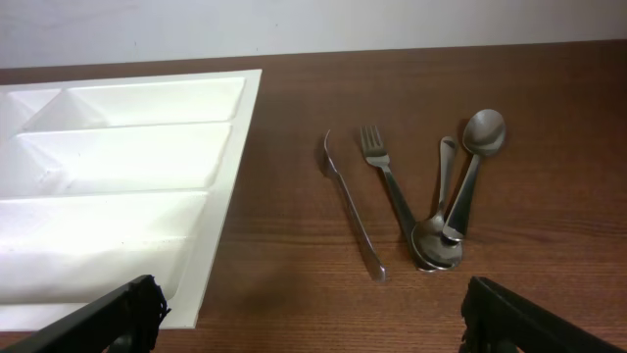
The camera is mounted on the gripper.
What depth would a depth sensor at the camera report for pixel (214, 252)?
Answer:
24.6cm
How far back from the lens is pixel (53, 126)?
Answer:
40.2cm
Which is the far one, pixel (540, 244) or pixel (331, 46)?
Answer:
pixel (331, 46)
Find the distance between pixel (120, 250) and the camera.
Answer:
30.5cm
distance camera pixel (430, 136)
Answer:
39.6cm
